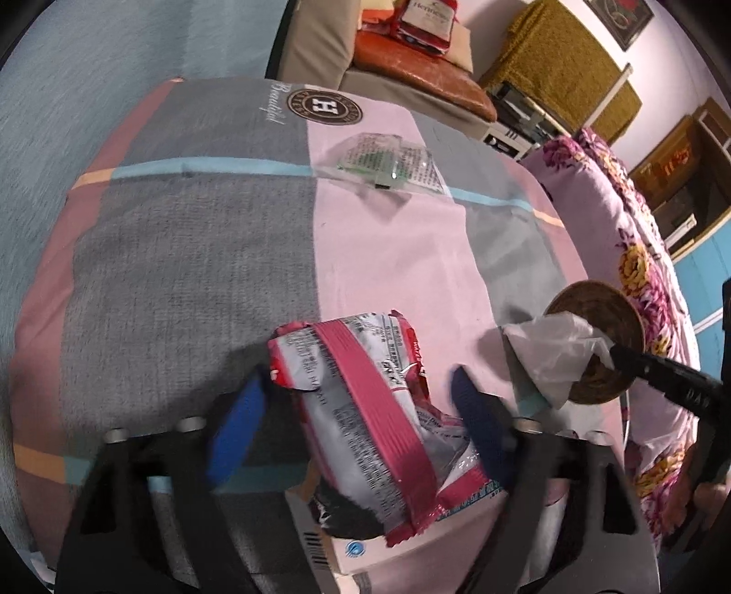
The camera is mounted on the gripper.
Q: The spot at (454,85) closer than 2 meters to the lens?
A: yes
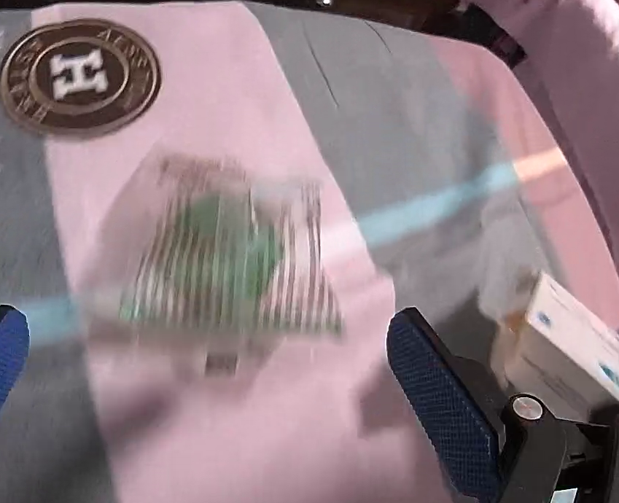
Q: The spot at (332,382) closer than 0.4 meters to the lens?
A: yes
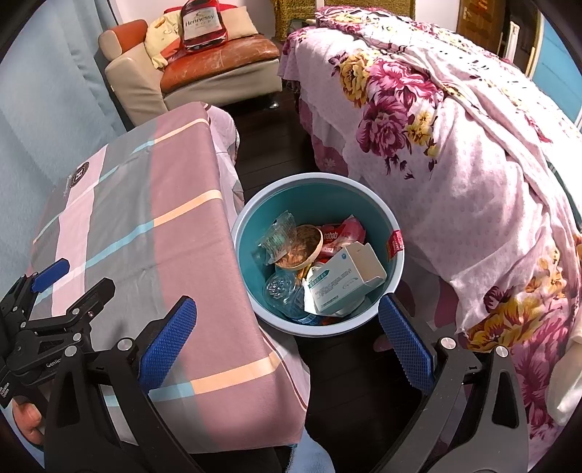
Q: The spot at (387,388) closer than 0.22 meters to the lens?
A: no
